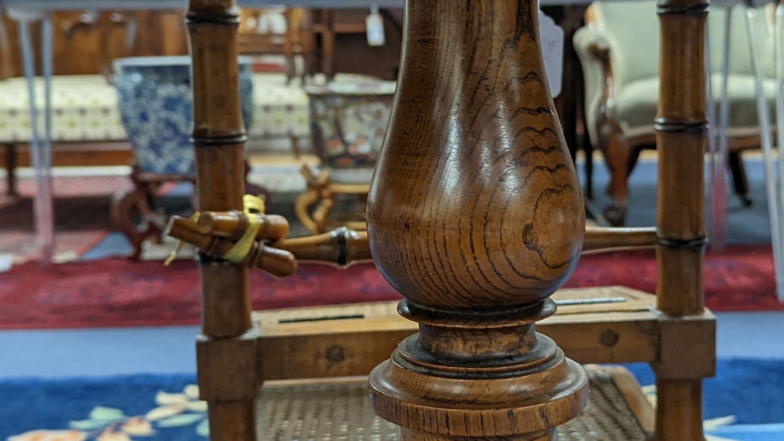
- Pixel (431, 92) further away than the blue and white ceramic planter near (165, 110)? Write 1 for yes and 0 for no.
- 0
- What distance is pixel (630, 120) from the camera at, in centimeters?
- 291.8 centimeters
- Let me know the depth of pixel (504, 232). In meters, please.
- 0.779 meters
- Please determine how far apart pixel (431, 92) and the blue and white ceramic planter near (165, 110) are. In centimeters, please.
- 189.3 centimeters
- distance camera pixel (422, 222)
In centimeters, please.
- 78.5 centimeters
